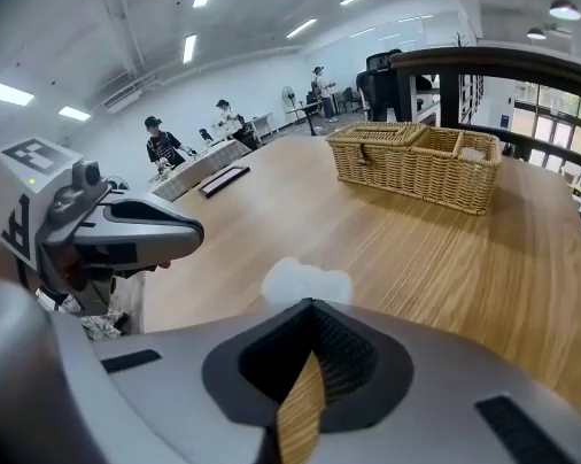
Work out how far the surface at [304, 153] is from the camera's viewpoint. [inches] 23.4
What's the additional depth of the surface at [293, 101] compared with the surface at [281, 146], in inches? 170.3
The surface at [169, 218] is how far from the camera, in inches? 5.6
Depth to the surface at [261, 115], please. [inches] 192.5
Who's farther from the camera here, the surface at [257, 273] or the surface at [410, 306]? surface at [257, 273]
